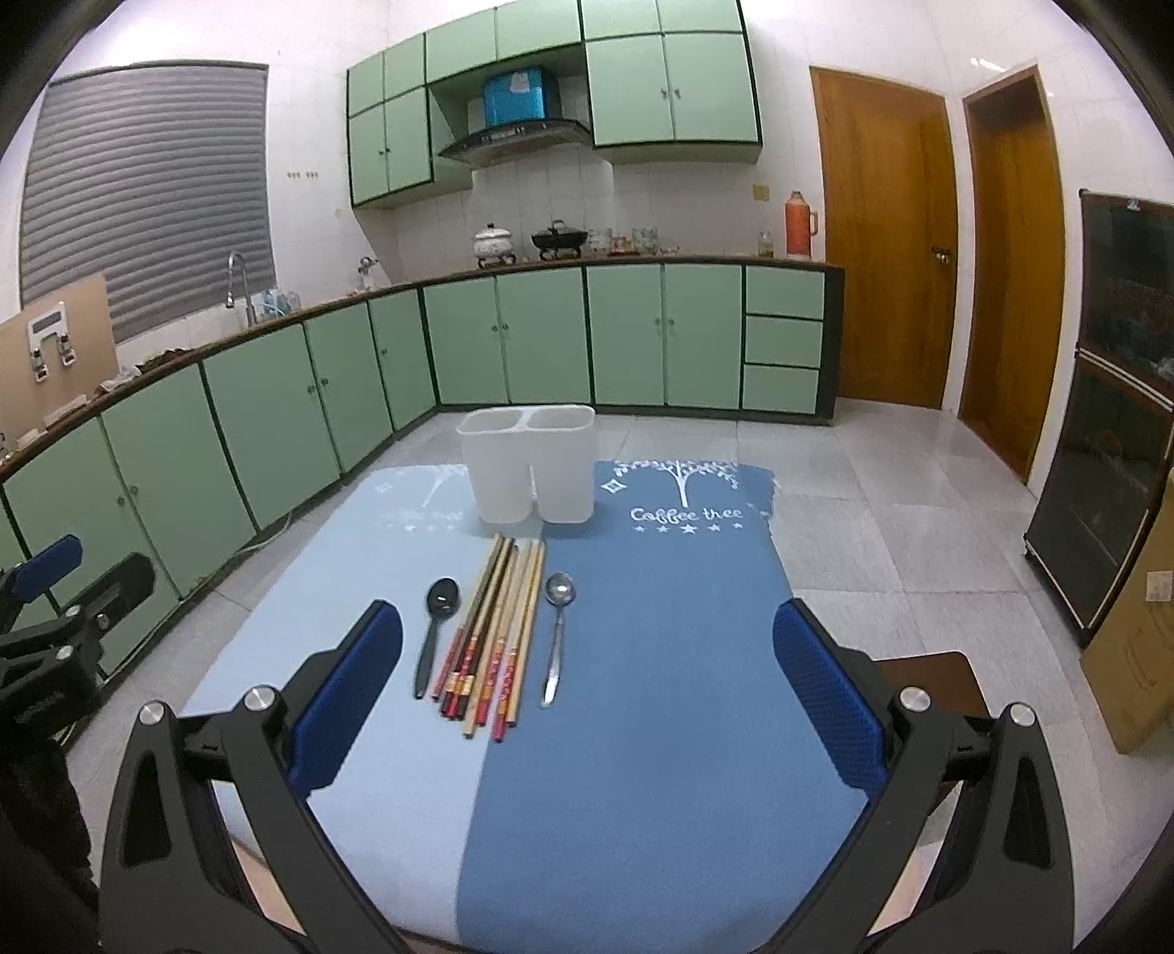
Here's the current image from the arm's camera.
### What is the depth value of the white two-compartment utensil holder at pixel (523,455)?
In camera coordinates, the white two-compartment utensil holder at pixel (523,455) has a depth of 49.3 centimetres.

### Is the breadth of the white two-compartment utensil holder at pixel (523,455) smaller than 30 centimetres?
Yes.

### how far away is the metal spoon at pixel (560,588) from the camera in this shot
The z-distance from the camera to the metal spoon at pixel (560,588) is 42.2 centimetres.

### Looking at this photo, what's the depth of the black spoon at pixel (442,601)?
The estimated depth of the black spoon at pixel (442,601) from the camera is 40.4 centimetres.

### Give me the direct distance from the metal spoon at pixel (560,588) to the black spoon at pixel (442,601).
The black spoon at pixel (442,601) lies at a distance from the metal spoon at pixel (560,588) of about 11.5 centimetres.

